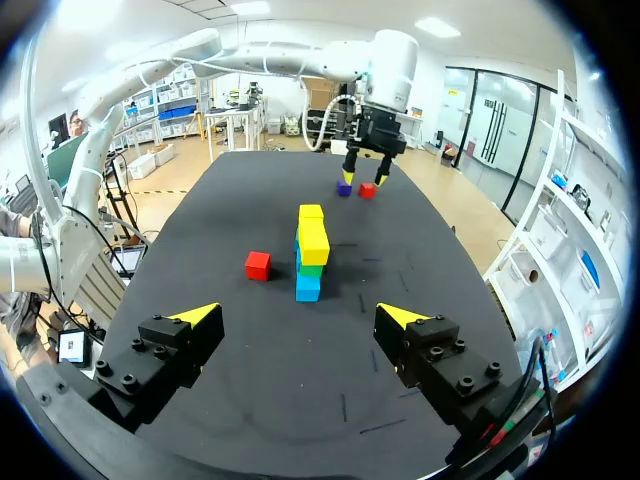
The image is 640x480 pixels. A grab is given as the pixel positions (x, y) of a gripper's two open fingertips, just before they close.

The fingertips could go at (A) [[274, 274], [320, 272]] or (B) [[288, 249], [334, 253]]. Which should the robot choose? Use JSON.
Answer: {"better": "B", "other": "finger_hits_object"}

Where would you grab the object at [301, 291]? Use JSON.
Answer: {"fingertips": [[283, 242], [336, 248]]}

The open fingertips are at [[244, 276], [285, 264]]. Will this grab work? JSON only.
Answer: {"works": false, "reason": "blocked"}

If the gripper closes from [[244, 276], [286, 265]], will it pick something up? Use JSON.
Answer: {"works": false, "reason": "blocked"}

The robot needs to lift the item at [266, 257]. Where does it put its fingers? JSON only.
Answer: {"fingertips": [[243, 266], [276, 273]]}

